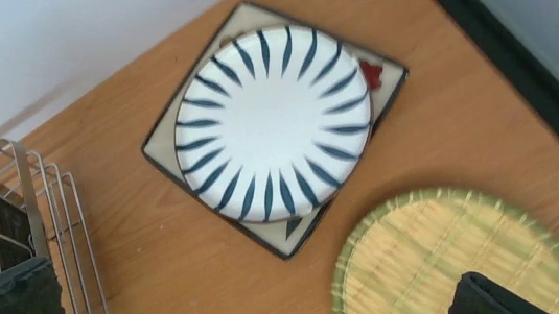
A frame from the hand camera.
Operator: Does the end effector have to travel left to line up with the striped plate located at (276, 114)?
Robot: no
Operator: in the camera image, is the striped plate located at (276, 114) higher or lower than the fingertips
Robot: higher
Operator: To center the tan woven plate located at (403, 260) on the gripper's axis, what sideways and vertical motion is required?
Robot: right: 12.0 centimetres, down: 16.8 centimetres
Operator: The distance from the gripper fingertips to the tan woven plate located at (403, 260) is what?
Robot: 27.7 centimetres
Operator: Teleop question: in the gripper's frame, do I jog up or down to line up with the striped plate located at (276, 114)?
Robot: down
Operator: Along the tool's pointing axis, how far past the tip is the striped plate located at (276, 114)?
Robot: 30.6 centimetres
